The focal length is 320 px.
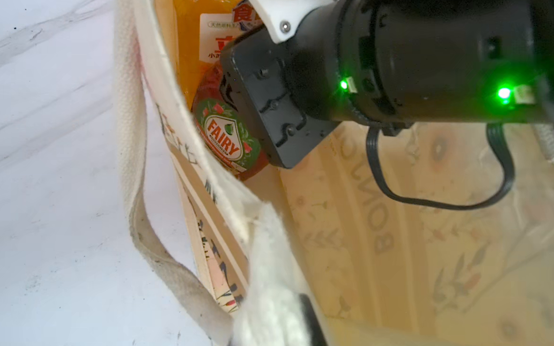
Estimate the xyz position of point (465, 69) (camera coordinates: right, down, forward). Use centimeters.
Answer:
(5.3, -2.8, 8.7)

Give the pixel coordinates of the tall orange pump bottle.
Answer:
(196,4)

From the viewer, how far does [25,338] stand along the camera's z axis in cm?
28.4

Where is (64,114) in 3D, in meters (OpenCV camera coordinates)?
(-0.240, -0.063, 0.357)

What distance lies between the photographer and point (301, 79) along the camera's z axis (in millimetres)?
146

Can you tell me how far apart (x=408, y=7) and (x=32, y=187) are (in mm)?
371

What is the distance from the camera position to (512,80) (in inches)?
3.19

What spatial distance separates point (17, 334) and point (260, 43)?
0.309 metres

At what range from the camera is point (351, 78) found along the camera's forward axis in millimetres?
121

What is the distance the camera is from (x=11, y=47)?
37.0 centimetres

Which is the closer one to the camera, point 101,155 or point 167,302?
point 167,302

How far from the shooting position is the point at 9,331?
11.16 inches

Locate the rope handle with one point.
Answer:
[272,328]

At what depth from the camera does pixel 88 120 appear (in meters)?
0.360

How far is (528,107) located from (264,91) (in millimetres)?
103

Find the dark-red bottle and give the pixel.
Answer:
(229, 139)

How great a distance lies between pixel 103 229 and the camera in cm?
32.5

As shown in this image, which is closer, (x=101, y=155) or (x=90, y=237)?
(x=90, y=237)

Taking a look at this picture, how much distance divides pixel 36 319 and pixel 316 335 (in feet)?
1.019

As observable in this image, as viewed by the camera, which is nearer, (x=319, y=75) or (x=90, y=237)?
(x=319, y=75)

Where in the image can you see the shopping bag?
(492, 251)
